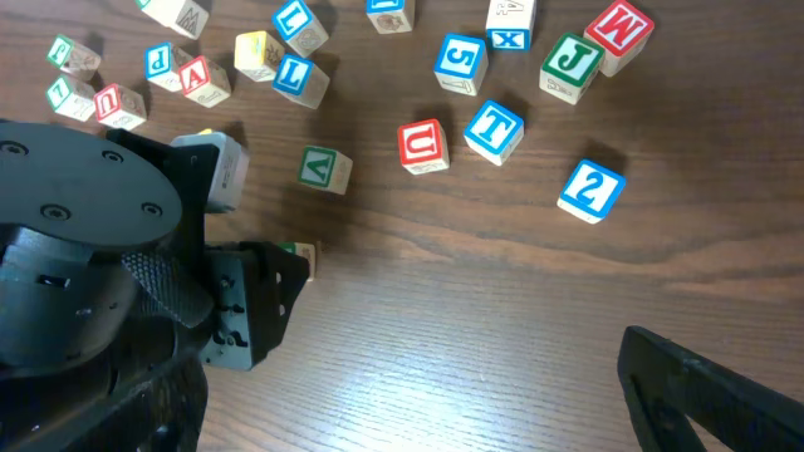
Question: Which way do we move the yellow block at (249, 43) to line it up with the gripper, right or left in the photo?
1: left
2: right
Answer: 2

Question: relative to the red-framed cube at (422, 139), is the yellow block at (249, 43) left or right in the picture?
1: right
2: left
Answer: 2

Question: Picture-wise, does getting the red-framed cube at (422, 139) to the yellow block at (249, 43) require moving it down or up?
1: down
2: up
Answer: 2

